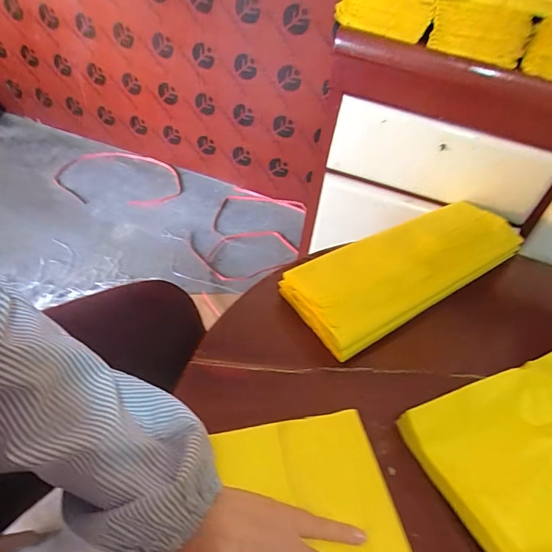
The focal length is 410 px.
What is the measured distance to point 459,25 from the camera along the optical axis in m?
0.523

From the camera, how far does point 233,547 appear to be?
0.308 m

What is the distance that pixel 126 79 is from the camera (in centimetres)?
138.0

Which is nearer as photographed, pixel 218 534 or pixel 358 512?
pixel 218 534

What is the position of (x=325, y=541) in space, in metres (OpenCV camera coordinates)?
(0.041, 0.220, 0.343)

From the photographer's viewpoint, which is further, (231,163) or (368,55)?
(231,163)

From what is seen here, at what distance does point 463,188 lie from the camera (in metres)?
0.656

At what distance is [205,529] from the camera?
30.8 centimetres

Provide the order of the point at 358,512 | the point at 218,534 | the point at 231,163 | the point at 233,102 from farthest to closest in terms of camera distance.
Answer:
the point at 231,163
the point at 233,102
the point at 358,512
the point at 218,534

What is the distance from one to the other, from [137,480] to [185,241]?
103.4cm

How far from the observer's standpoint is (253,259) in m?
1.326

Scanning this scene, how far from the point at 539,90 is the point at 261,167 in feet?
3.196

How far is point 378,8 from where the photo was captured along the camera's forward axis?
1.802 feet

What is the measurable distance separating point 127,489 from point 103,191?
4.456ft

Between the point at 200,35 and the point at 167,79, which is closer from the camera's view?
the point at 200,35

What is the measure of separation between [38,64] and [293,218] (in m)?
1.052

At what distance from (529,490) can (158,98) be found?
1.422m

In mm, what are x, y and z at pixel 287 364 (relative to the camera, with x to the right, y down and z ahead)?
(13, 98, 461)

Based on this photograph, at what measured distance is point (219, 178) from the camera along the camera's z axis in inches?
59.46

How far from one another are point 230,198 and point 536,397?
123.3 cm

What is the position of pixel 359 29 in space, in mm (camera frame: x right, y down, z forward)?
(116, -341, 572)

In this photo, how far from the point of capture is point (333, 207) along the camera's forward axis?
2.479 feet

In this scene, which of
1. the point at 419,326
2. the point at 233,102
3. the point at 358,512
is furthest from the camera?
the point at 233,102
